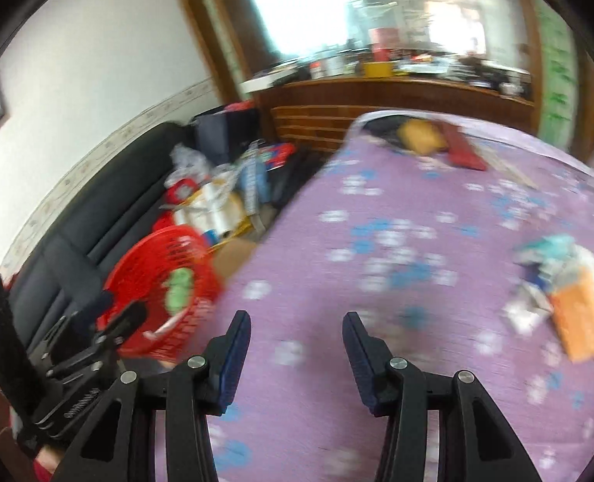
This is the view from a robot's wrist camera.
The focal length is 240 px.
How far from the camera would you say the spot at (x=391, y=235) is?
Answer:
It's roughly 26.5cm from the lens.
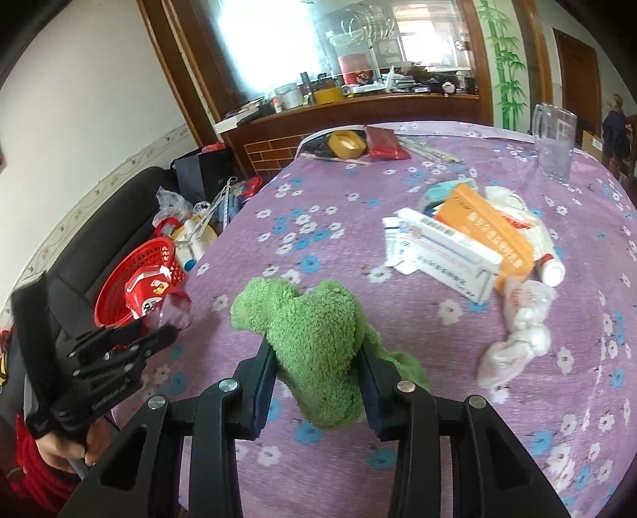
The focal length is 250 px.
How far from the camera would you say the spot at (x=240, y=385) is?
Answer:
It's roughly 7.7cm from the lens.
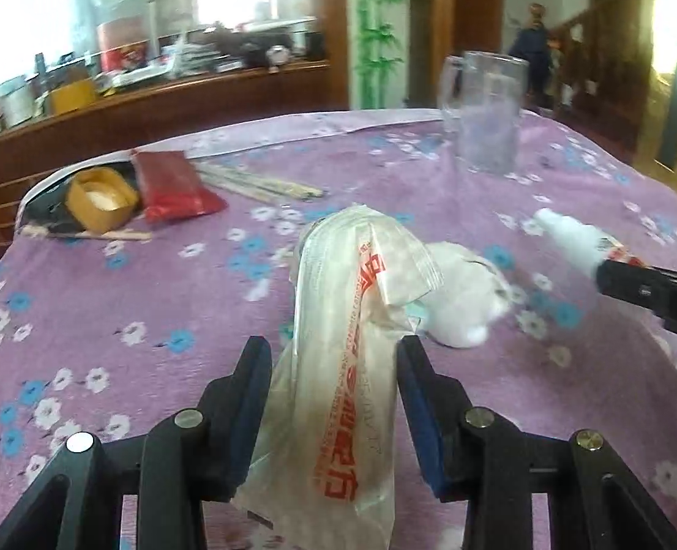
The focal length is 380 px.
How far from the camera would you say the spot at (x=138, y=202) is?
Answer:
It's roughly 35.2cm from the lens.
